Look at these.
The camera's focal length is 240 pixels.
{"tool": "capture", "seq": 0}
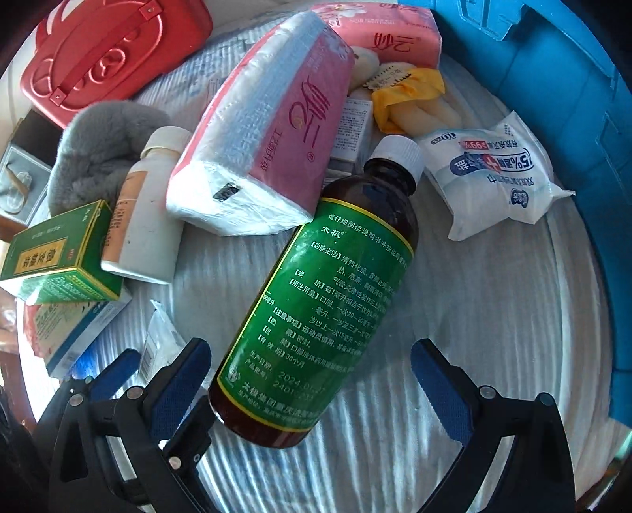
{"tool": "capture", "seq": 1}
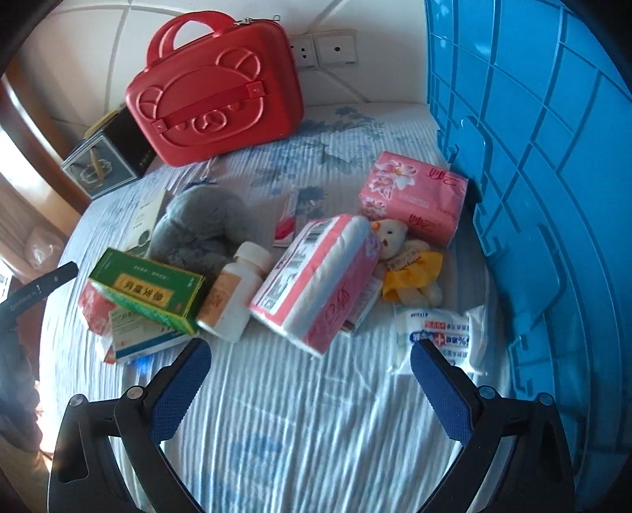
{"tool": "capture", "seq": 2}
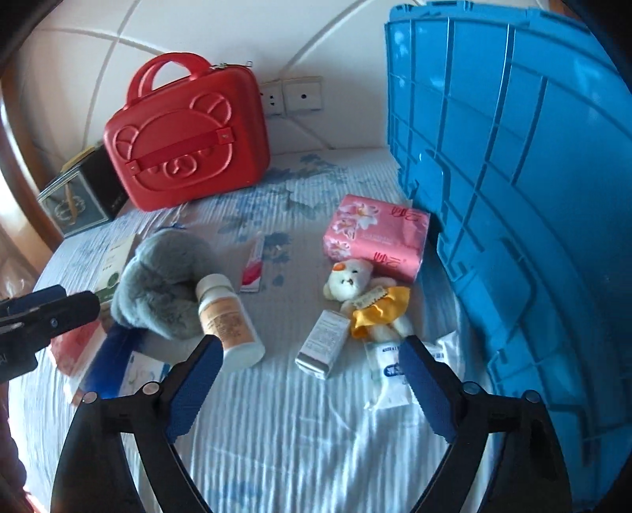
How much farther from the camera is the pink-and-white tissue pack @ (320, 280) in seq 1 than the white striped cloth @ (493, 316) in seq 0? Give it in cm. 8.0 cm.
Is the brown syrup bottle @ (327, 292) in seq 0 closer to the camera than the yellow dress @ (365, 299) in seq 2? Yes.
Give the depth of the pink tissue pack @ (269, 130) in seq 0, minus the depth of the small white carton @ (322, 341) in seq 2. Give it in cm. -12.5 cm.
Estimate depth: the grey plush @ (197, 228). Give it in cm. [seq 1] Around 24.2 cm.
